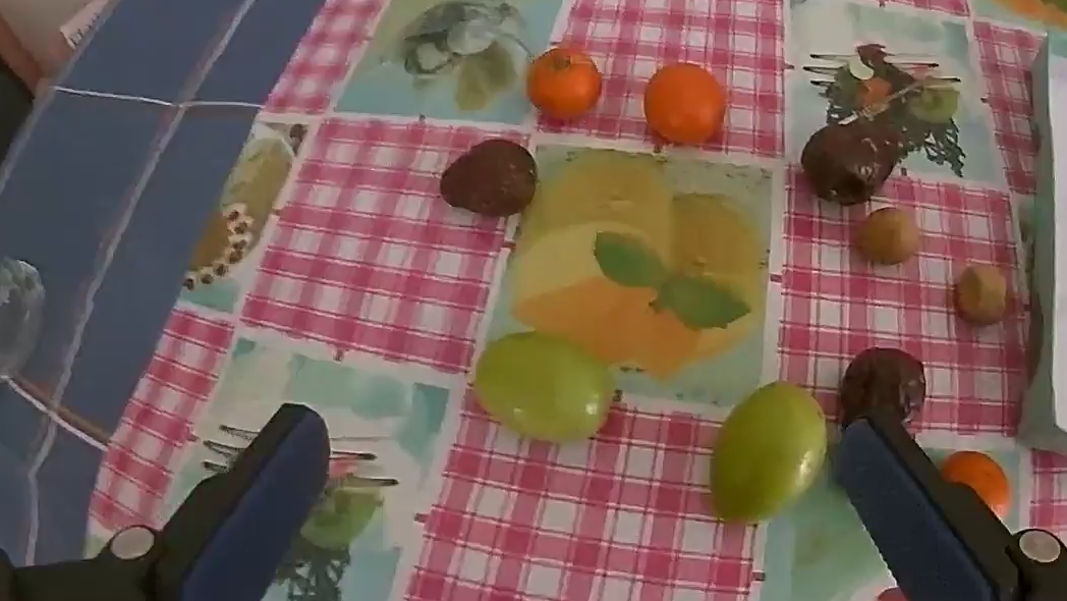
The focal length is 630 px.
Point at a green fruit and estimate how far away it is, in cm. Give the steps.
Location: (544, 385)
Endpoints: (479, 361), (607, 413)
Span in the image = √((607 - 479)² + (413 - 361)²) = 138 px
Physical span ≈ 4.9 cm
Distance from the camera = focal length · physical span / span in the image = 630 · 4.9 / 138 = 22.4 cm
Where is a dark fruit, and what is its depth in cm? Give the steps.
Location: (493, 178)
Endpoints: (441, 177), (536, 177)
Span in the image = 536 - 441 = 95 px
Physical span ≈ 4.3 cm
Distance from the camera = focal length · physical span / span in the image = 630 · 4.3 / 95 = 28.5 cm
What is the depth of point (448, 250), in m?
0.278
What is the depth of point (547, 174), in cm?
29.3
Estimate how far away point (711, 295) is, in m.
0.256
